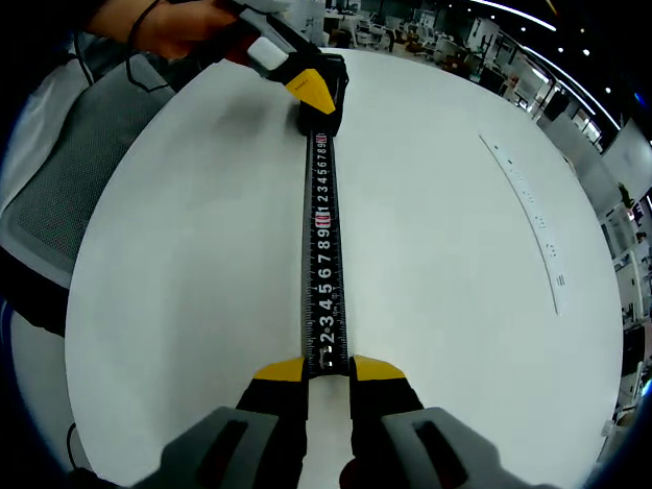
**Question:** Find a black blade and give the pixel. Write "null" for anything that's not in the picture.
**Answer:** [324, 269]

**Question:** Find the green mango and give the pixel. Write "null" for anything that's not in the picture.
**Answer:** null

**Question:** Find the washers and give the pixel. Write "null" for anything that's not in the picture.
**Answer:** null

